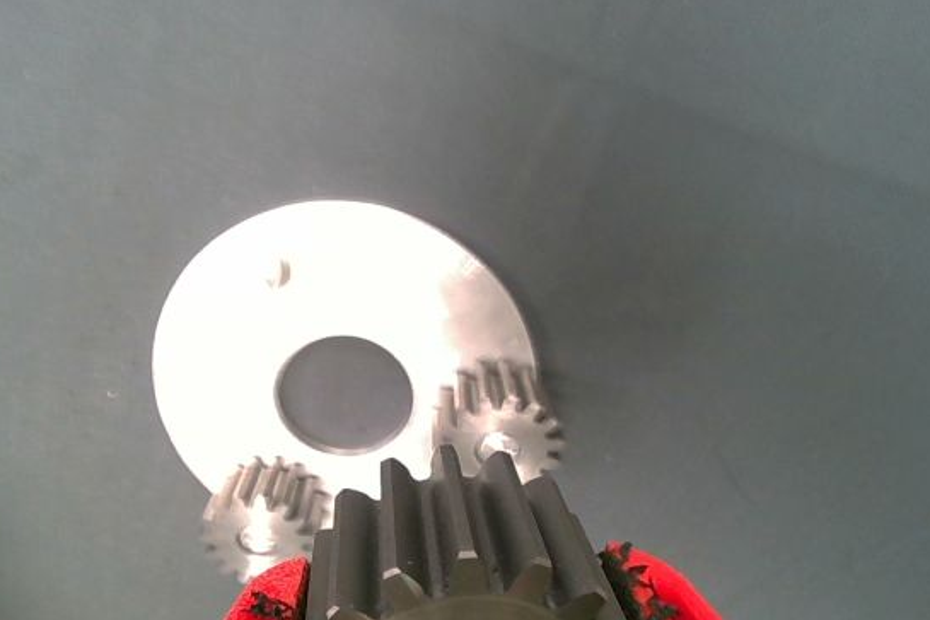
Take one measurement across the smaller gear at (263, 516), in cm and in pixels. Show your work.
Real span ≈ 4.6 cm
Edge pixels: (209, 547), (321, 485)
Span in the image = sqrt((321 - 209)^2 + (547 - 485)^2) = 128 px
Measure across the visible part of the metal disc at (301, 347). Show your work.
Real span ≈ 13.0 cm
Edge pixels: (154, 347), (531, 347)
Span in the image = 531 - 154 = 377 px
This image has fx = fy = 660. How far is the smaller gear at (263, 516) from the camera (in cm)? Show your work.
Depth = focal length * real span / span in the image = 660 * 4.6 / 128 = 23.7 cm
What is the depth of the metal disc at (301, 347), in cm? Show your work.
Depth = focal length * real span / span in the image = 660 * 13.0 / 377 = 22.8 cm
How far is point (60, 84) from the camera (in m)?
0.200
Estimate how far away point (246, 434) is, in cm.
24.0
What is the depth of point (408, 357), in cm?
22.5
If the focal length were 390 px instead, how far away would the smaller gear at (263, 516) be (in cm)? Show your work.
Depth = focal length * real span / span in the image = 390 * 4.6 / 128 = 14.0 cm
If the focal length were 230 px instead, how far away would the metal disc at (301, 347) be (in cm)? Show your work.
Depth = focal length * real span / span in the image = 230 * 13.0 / 377 = 7.9 cm
